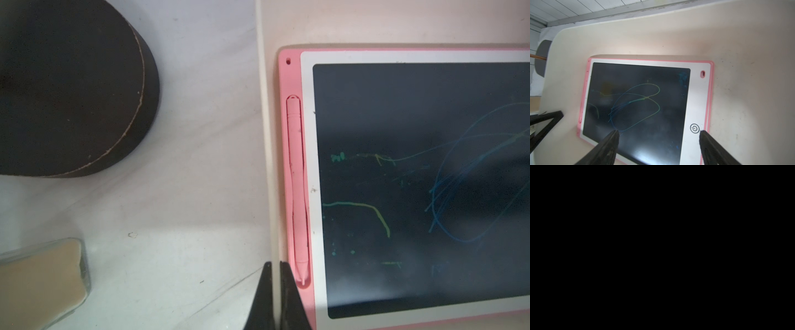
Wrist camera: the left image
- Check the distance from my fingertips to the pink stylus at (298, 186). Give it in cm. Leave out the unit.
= 4.8
